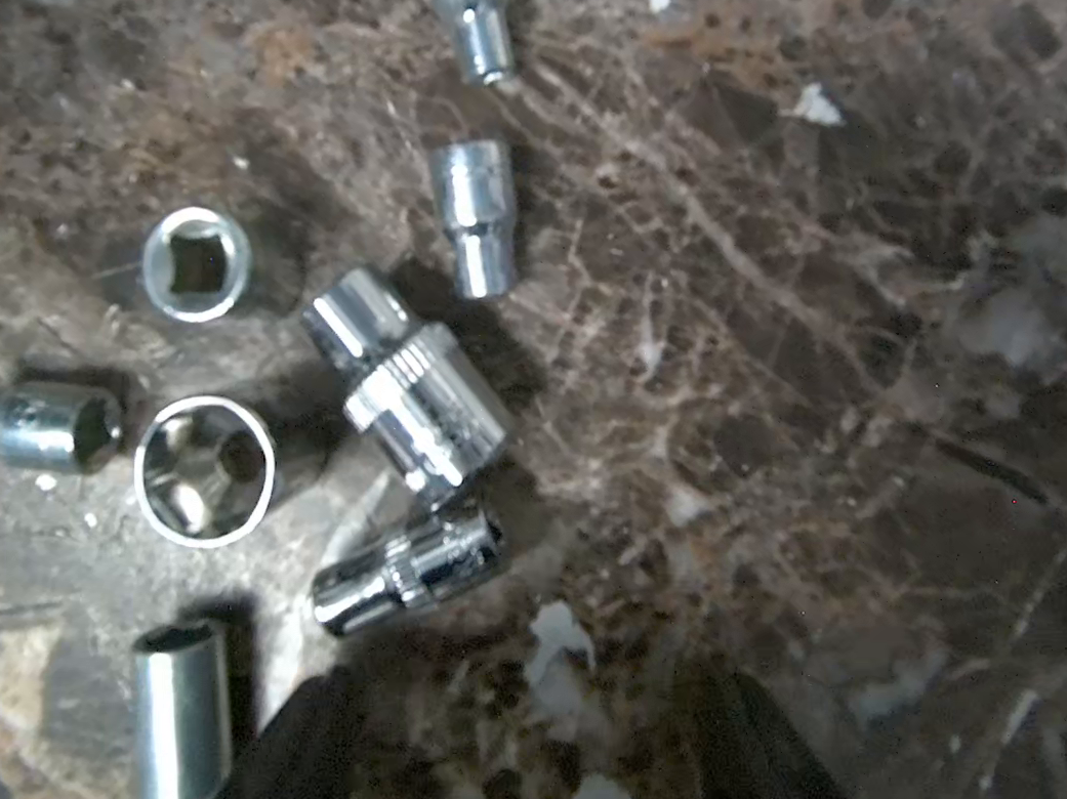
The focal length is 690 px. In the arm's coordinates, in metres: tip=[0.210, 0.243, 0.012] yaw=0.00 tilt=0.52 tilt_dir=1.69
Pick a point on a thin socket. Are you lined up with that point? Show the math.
Thin socket: pixel (31, 424)
Where the gripper would land: (522, 690)
Error right in the picture ≈ -0.063 m
Error up in the picture ≈ 0.035 m
Picture right, in the arm's axes = (cos(yaw), sin(yaw)) = (cos(0.00), sin(0.00)) = (1.000, 0.000)
Picture up, in the arm's axes = (-sin(yaw), cos(yaw)) = (0.000, 1.000)
Move = error right * picture right + error up * picture up = -0.063 * (1.000, 0.000) + 0.035 * (0.000, 1.000) = (-0.063, 0.035) m
New position = tip + move = (0.210, 0.243) + (-0.063, 0.035) = (0.147, 0.278) m
Distance to move = sqrt((-0.063)^2 + 0.035^2) = 0.072 m
Lined up (within 0.02 m)? 0.072 >= 0.02, so no
